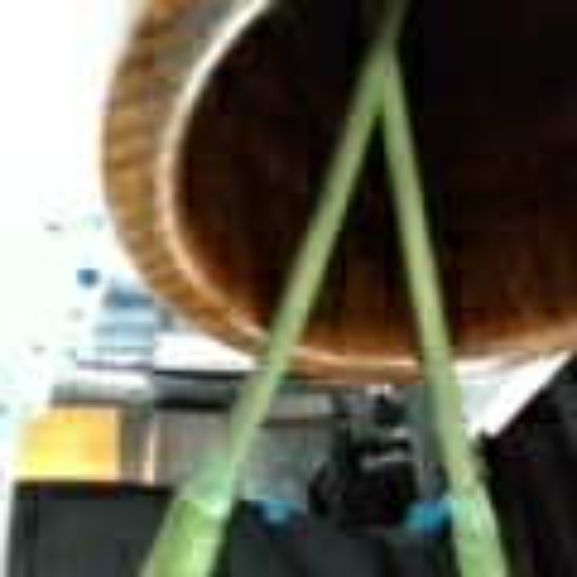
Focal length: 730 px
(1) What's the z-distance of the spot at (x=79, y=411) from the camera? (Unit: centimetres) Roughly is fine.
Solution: 221 centimeters
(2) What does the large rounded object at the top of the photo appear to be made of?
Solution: It appears to be made of wood or a material with a brown, wood-like grain.
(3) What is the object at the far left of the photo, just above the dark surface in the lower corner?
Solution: It is a plain yellow-orange rectangular object, though its exact identity is unclear.
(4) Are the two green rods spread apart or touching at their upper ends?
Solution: The two green rods meet or cross near their upper ends.
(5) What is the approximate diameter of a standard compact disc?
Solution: About 12 centimetres.
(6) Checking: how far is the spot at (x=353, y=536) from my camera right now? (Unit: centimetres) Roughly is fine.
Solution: 110 centimeters
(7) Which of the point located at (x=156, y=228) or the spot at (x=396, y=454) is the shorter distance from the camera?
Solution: The point located at (x=156, y=228)
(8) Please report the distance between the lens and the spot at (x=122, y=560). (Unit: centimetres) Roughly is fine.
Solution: 96 centimeters
